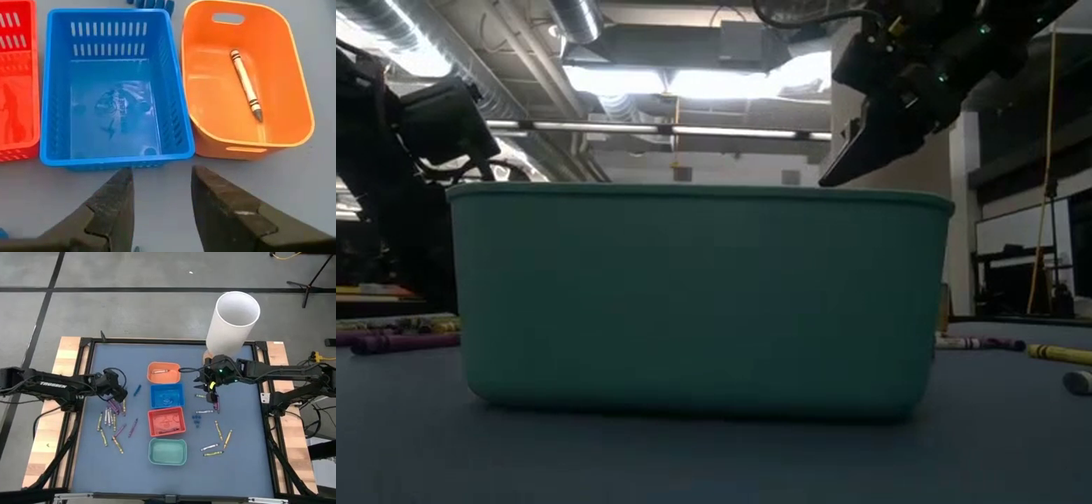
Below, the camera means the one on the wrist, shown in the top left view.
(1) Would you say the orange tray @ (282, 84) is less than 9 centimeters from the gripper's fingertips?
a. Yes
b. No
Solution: b
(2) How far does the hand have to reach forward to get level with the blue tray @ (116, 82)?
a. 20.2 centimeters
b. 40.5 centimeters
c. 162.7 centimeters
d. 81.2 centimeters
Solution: a
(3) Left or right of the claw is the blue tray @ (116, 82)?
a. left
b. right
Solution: a
